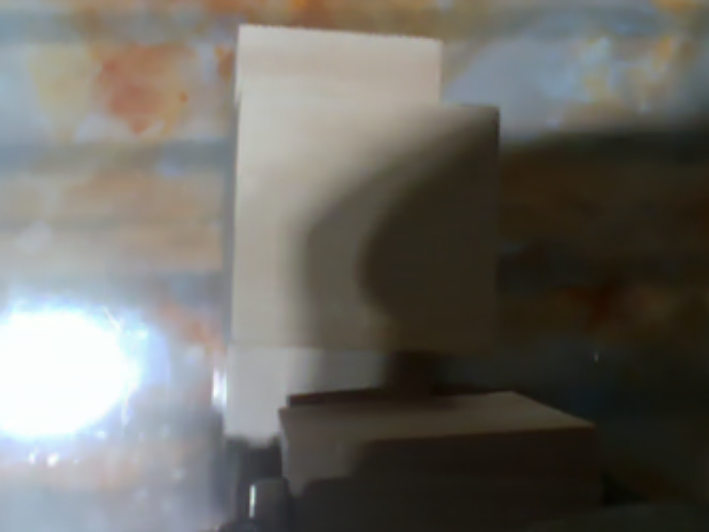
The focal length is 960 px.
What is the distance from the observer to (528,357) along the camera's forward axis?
1.130 feet

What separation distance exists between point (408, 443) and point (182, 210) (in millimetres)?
168

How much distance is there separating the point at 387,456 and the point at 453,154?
76 millimetres

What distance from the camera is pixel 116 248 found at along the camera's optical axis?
32.2cm

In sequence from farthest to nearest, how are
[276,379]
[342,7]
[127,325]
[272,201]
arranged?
[342,7]
[127,325]
[276,379]
[272,201]

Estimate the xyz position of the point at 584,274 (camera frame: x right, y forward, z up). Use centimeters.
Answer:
(8.1, 35.1, -0.3)

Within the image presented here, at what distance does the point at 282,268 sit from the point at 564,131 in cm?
17.3

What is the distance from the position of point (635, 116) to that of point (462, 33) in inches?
2.73

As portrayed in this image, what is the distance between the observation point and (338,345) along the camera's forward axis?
0.216 meters

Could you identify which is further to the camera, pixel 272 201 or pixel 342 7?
pixel 342 7

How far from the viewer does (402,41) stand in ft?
0.932

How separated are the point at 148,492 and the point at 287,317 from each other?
0.437 feet

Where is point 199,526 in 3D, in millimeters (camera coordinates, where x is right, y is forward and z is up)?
(-52, 320, -87)

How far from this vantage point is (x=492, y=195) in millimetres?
226

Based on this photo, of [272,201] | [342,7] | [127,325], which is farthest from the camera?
[342,7]

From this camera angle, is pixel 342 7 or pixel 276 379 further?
pixel 342 7

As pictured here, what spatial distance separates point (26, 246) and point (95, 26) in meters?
0.079

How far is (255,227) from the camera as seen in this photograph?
8.44 inches

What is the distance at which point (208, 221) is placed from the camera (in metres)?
0.328

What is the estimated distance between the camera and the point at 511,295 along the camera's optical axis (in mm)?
345

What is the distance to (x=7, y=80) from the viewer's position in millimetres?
320

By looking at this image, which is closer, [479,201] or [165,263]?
[479,201]

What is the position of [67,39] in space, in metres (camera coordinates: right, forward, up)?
(-0.098, 0.325, 0.078)
